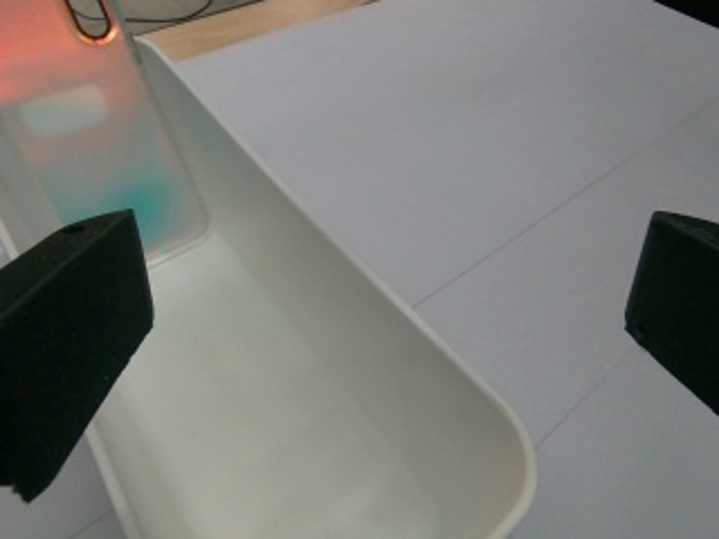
### For my depth test, please say which of the point at 502,124 and the phone @ 73,124 is the farther object.
the point at 502,124

### Need to know if the point at 187,212 is further from the camera than the point at 221,434. True or false?
true

### Quick one: the point at 486,225 nearer the lens than the point at 304,373? True or false?
false

